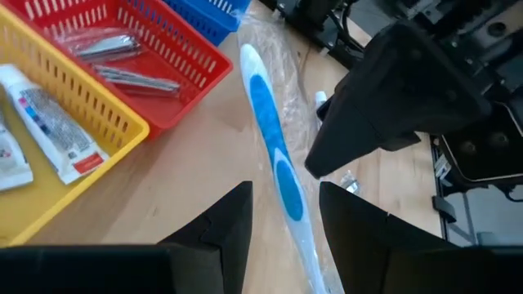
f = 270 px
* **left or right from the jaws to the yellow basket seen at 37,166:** Left
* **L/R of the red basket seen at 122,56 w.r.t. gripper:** Left
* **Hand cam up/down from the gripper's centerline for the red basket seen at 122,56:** Up
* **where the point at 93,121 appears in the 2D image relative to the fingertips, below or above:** Above
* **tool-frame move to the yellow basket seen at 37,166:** Left by 181 mm / down by 24 mm / forward by 84 mm
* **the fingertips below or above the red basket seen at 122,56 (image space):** Below
